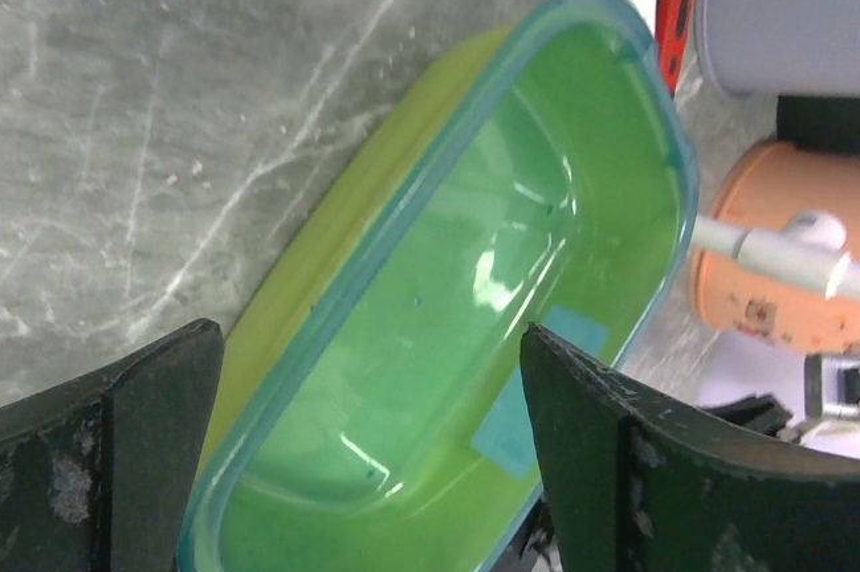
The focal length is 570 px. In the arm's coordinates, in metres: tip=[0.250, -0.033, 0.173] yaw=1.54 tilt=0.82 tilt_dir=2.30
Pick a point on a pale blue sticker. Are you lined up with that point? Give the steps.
Pale blue sticker: pixel (504, 436)
Going straight down, the gripper lands at: (166, 202)
Gap right in the picture ≈ 0.222 m
Gap up in the picture ≈ -0.213 m
Picture right, in the arm's axes = (cos(yaw), sin(yaw)) = (cos(1.54), sin(1.54)) = (0.031, 1.000)
Picture up, in the arm's axes = (-sin(yaw), cos(yaw)) = (-1.000, 0.031)
Move = gap right · picture right + gap up · picture up = 0.222 · (0.031, 1.000) + (-0.213) · (-1.000, 0.031) = (0.220, 0.215) m
Target = tip + move = (0.250, -0.033) + (0.220, 0.215) = (0.470, 0.182) m
Distance to move = √(0.220² + 0.215²) = 0.308 m
Lined up (within 0.02 m)? 0.308 ≥ 0.02, so no
